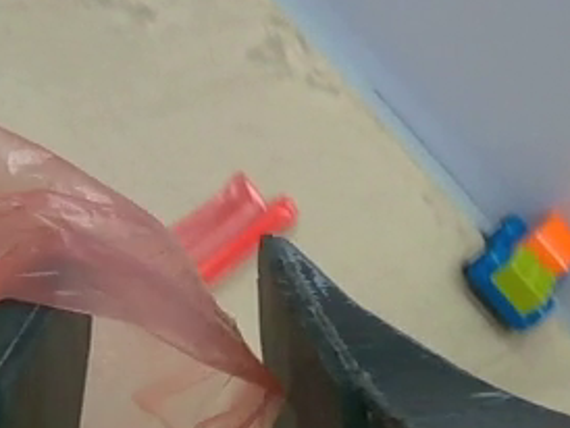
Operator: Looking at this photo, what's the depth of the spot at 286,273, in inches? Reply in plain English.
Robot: The spot at 286,273 sits 4.9 inches from the camera.
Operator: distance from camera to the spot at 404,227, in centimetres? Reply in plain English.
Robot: The spot at 404,227 is at a depth of 58.4 centimetres.
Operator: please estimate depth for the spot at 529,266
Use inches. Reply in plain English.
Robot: The spot at 529,266 sits 22.4 inches from the camera.
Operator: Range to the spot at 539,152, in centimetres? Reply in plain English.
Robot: Measured from the camera, the spot at 539,152 is 59.8 centimetres away.
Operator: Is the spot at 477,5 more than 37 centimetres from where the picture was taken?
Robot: yes
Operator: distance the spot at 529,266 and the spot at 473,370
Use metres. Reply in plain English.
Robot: Taking depth into account, the spot at 529,266 and the spot at 473,370 are 0.078 metres apart.
